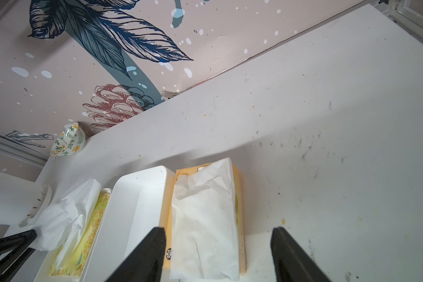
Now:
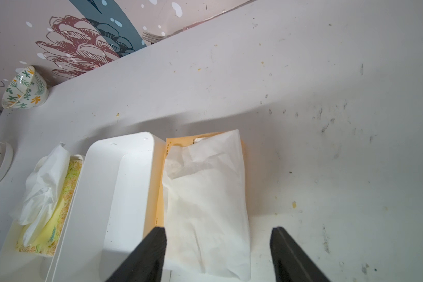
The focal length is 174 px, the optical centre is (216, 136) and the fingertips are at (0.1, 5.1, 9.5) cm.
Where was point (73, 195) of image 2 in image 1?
[100, 223]
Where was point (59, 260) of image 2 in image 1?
[84, 279]
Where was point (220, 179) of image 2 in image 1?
[215, 197]
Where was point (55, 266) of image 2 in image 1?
out of view
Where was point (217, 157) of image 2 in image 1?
[213, 179]
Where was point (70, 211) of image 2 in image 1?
[97, 237]
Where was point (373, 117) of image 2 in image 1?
[342, 142]
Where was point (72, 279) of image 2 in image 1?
out of view
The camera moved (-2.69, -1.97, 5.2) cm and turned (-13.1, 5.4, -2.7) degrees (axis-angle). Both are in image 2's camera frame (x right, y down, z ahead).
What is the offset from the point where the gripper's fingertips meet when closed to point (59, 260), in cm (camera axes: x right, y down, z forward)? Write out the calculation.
Same point in image 1: (84, 279)
Lens distortion: small
With the camera's turn undone = (84, 279) rotated by (13.1, -5.4, 2.7) degrees = (73, 224)
Disparity in y = 224 - 260 = -36 px
Pixels from centre = 224 - 136 = 88 px
Depth = (focal length * move down - pixels from centre * move ahead) / disparity = (174 * (-1.97) - 88 * 5.2) / (-36) = (-342.78 - 457.6) / (-36) = -800.38 / (-36) = 22.2 cm
Right of the camera: about -20.2 cm
Down from the camera: about 14.8 cm
From the fingertips = (right, down, depth) - fingertips = (-20.2, 14.8, 22.2) - (0.1, 5.1, 9.5) = (-20.3, 9.7, 12.7) cm
Would closing now pinch that exact spot? no
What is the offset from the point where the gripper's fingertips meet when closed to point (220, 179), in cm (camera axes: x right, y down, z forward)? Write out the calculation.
Same point in image 1: (215, 197)
Lens distortion: small, but non-square pixels can throw off triangulation
Depth by eye: about 16.3 cm
Right of the camera: about 0.4 cm
Down from the camera: about 3.8 cm
From the fingertips = (right, down, depth) - fingertips = (0.4, 3.8, 16.3) - (0.1, 5.1, 9.5) = (0.3, -1.3, 6.8) cm
Would closing now pinch that exact spot? no
